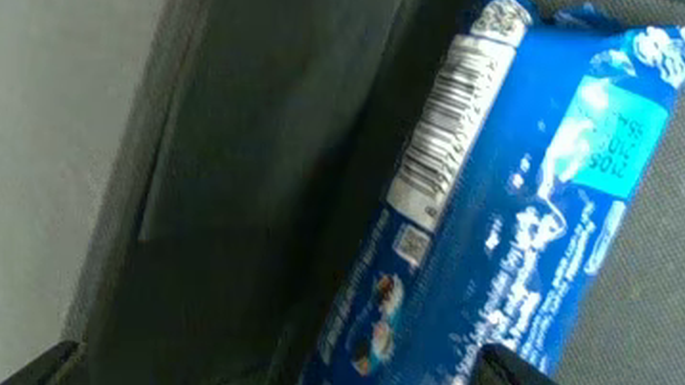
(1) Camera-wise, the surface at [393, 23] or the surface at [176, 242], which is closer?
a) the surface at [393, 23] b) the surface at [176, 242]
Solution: b)
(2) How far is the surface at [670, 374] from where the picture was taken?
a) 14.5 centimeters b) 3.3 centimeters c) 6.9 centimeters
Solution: a)
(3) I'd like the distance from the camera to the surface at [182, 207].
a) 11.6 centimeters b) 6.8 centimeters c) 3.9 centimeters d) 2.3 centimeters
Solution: a)
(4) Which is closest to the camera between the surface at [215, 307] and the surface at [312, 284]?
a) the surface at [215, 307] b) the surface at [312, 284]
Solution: a)
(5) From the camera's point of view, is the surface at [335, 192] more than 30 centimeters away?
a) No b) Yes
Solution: a)
